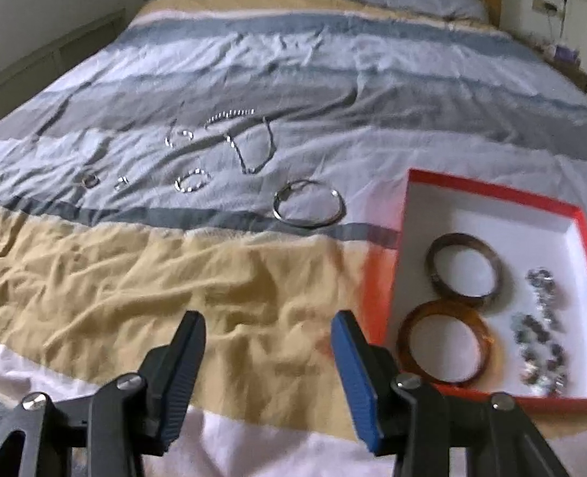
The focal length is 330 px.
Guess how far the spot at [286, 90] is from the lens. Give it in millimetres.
The depth is 517 millimetres.
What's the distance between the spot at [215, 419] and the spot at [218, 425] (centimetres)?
0.4 centimetres
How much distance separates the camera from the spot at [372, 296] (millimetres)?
About 250 millimetres.
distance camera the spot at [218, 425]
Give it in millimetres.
The depth is 185 millimetres.
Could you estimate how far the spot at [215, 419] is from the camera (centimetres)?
The camera is 18.7 centimetres from the spot at [215, 419].
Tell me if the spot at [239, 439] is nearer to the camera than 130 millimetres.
Nope.
